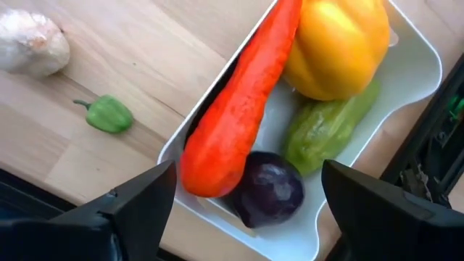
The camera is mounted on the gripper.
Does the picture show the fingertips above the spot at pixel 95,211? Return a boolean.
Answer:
True.
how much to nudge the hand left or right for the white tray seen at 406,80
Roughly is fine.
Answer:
Right by 15 centimetres.
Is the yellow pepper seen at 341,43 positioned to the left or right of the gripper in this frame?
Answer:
Right.
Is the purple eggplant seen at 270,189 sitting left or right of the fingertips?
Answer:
Right.
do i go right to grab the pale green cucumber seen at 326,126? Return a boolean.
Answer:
True
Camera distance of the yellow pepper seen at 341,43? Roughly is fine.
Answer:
15 centimetres.
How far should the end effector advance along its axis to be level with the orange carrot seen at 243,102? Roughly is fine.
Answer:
4 centimetres.
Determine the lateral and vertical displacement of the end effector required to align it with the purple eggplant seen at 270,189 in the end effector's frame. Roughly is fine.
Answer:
Right by 2 centimetres / down by 5 centimetres.
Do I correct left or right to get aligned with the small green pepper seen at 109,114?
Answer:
Left.
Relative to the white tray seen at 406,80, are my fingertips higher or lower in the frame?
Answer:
Lower.
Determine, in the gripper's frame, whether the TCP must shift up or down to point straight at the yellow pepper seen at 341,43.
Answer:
Up.
